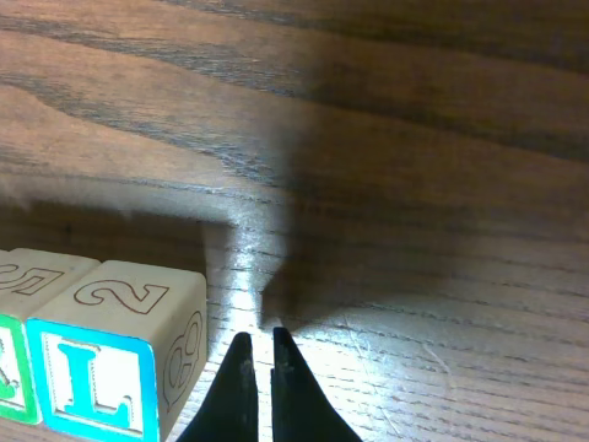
The z-distance from the camera to the point at (569, 354) is 95mm.
By my estimate, the point at (517, 215) is 87mm from the camera.
The Euclidean distance from the point at (569, 354) to the point at (20, 21) measures 148mm.
The depth of the point at (11, 292) is 85mm.
